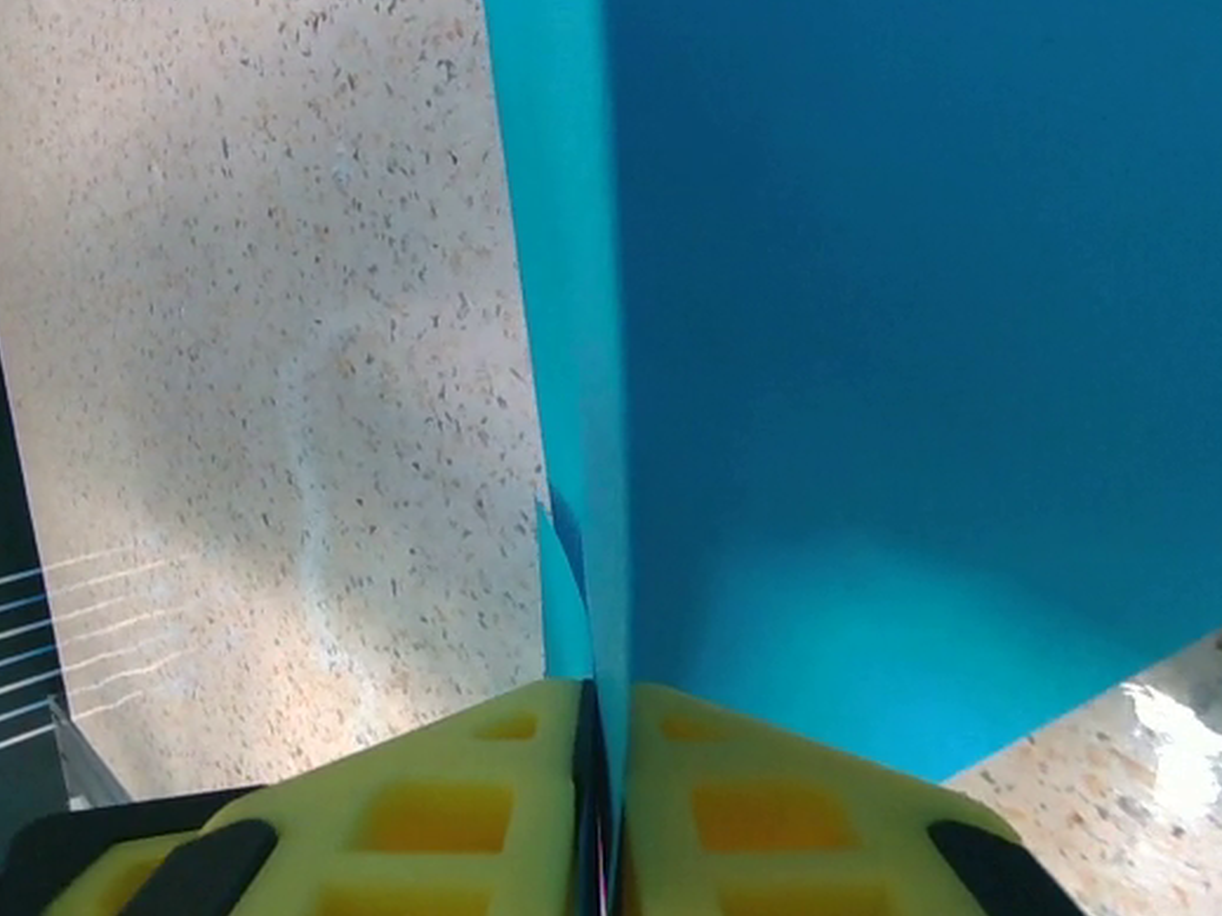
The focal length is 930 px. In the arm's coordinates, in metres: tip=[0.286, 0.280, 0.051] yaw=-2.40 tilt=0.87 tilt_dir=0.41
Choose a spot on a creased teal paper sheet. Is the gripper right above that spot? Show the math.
Creased teal paper sheet: pixel (959, 90)
Spot straight below the gripper: (789, 625)
Gap right in the picture ~ 0.015 m
Gap up in the picture ~ 0.062 m
Picture right, in the arm's axes = (cos(yaw), sin(yaw)) = (cos(-2.40), sin(-2.40)) = (-0.737, -0.675)
Picture up, in the arm's axes = (-sin(yaw), cos(yaw)) = (0.675, -0.737)
Move = gap right * picture right + gap up * picture up = 0.015 * (-0.737, -0.675) + 0.062 * (0.675, -0.737) = (0.031, -0.056) m
New position = tip + move = (0.286, 0.280) + (0.031, -0.056) = (0.317, 0.224) m
Length of the move = sqrt(0.031**2 + (-0.056)**2) = 0.064 m
Lined up (within 0.02 m)? 0.064 >= 0.02, so no
